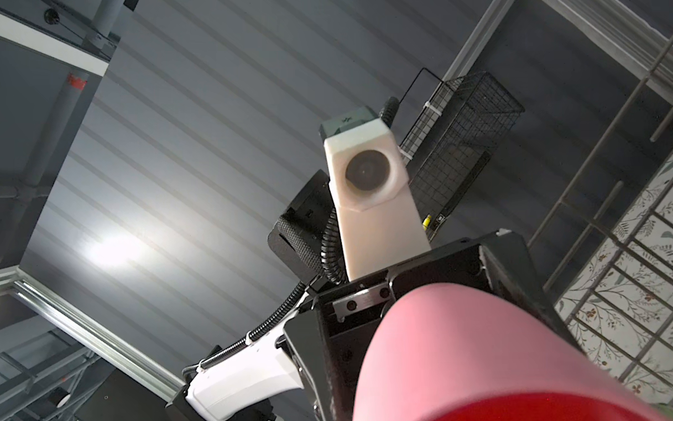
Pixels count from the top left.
Operator: Next: point 239,385 or point 204,152, which is closer to the camera?
Robot: point 239,385
Operator: How far into the scene is point 437,52, counting from the camera, in cm?
Robot: 70.8
Operator: Please tell me the depth of point 509,260 as seen from the camera. Use cm.
Robot: 17.0
Operator: Looking at this photo, what's the depth of point 460,1, in cm?
Robot: 69.9
Operator: In this picture, how far from the camera is point 307,36, in cm?
Robot: 72.4
Operator: the depth at point 433,117, in cm?
Robot: 69.9
